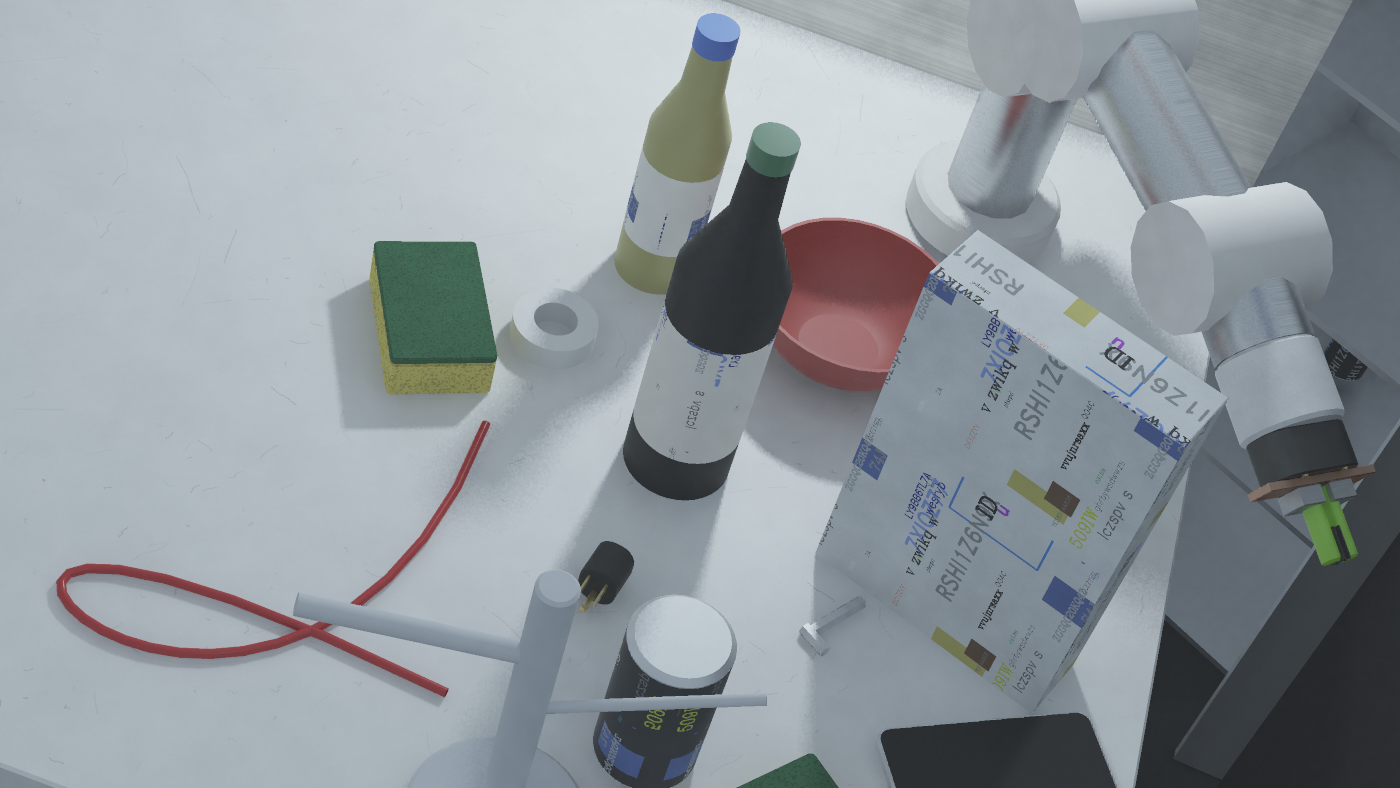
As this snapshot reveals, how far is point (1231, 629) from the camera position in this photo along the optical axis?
271.5 centimetres

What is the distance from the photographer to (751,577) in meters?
1.490

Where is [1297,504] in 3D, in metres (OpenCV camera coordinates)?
(0.388, 0.072, 1.443)

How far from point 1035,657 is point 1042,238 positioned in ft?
1.386

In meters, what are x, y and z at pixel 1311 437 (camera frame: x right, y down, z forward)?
(0.399, 0.028, 1.450)

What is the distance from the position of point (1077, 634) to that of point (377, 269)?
54.5 cm

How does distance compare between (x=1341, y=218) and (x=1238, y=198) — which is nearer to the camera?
(x=1238, y=198)

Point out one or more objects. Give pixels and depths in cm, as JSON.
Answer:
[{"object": "sponge", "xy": [432, 317], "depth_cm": 153.3}]

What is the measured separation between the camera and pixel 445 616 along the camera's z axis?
4.651 feet

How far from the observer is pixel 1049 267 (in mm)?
1759

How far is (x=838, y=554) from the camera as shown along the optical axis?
150.0 centimetres

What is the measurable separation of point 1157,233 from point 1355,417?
4.079ft

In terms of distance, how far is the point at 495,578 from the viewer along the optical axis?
1446 mm

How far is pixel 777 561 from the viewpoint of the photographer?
1.504 meters

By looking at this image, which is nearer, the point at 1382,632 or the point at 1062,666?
the point at 1062,666

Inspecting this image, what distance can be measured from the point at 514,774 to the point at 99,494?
0.358m

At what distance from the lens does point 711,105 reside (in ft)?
5.021

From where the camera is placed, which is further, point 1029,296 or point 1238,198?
point 1238,198
